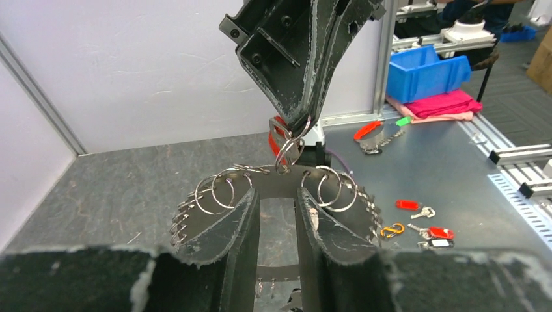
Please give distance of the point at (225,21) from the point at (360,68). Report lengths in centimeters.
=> 72.5 centimetres
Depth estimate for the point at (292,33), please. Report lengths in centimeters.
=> 17.7 centimetres
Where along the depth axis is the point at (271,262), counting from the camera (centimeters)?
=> 56.8 centimetres
